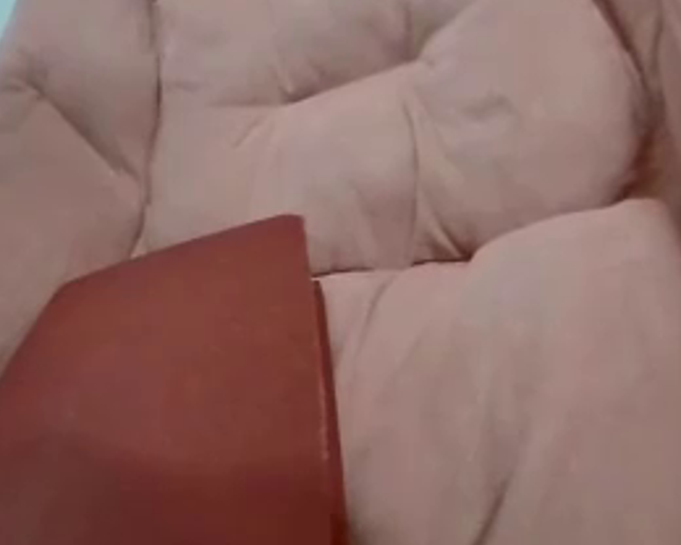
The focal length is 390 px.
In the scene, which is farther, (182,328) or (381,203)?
(381,203)

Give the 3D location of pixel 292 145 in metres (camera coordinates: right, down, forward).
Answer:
(-0.031, -0.091, 0.293)

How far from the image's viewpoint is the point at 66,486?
0.077 meters

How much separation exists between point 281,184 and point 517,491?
234mm

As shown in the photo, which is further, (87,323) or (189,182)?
(189,182)

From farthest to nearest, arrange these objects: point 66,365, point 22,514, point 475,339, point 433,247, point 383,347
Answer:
point 433,247, point 383,347, point 475,339, point 66,365, point 22,514

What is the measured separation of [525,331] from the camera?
0.150m

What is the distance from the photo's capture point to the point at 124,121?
1.054 feet

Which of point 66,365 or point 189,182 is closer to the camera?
point 66,365

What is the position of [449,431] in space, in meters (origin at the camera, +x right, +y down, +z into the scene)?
(0.041, 0.053, 0.139)

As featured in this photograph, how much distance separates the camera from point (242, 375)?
0.105 m

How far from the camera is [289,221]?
164mm

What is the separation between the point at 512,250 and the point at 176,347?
0.155 meters

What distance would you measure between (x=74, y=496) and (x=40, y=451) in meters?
0.023

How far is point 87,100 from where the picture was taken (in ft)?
1.008

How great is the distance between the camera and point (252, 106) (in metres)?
0.318

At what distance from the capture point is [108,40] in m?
0.321

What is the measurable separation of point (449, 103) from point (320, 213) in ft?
0.327

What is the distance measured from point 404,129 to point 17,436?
25.5 centimetres

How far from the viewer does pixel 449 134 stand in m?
0.230

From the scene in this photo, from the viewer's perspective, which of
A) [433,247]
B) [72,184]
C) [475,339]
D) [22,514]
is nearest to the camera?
[22,514]

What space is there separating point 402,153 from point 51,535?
0.832ft

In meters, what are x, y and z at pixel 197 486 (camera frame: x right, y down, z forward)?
(-0.031, 0.051, 0.080)
